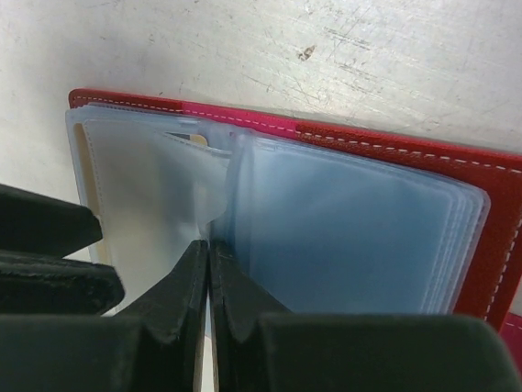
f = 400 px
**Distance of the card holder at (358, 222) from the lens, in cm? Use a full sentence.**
The range from the camera to the card holder at (358, 222) is 11 cm.

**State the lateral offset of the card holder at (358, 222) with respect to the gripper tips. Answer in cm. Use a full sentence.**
The horizontal offset in the image from the tool tip to the card holder at (358, 222) is 4 cm right.

